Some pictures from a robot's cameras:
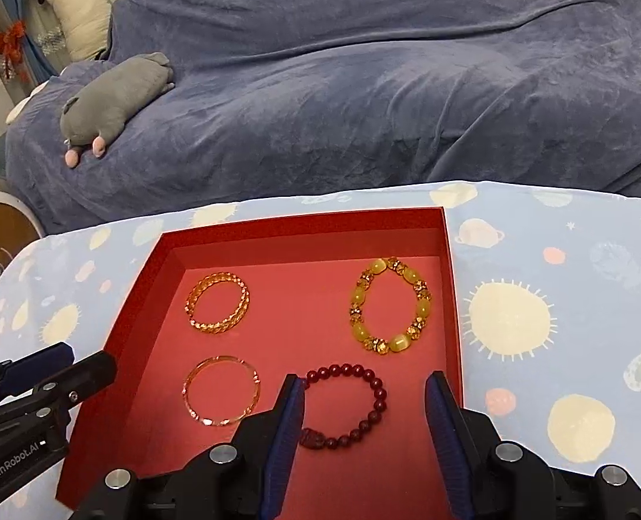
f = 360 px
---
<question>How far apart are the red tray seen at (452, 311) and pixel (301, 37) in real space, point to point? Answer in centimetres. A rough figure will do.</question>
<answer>105 cm</answer>
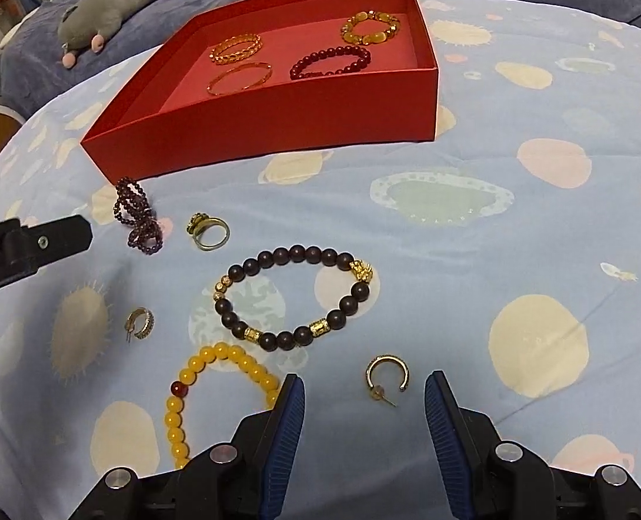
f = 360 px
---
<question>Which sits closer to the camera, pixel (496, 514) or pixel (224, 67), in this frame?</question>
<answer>Pixel (496, 514)</answer>
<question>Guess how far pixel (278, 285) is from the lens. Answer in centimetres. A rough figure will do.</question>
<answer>17 cm</answer>
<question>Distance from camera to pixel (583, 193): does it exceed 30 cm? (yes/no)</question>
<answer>No</answer>
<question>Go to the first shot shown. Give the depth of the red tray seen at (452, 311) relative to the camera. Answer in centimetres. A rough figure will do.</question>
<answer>19 cm</answer>
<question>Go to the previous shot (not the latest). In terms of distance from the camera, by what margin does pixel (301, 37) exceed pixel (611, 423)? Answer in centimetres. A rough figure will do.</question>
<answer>81 cm</answer>
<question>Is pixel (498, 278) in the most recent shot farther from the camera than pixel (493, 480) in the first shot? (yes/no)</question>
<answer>Yes</answer>
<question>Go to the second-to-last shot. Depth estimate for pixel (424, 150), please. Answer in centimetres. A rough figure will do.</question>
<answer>70 cm</answer>
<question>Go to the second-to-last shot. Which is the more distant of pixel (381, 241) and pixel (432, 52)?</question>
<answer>Pixel (432, 52)</answer>
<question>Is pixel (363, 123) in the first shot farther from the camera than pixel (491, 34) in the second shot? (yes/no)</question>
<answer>Yes</answer>
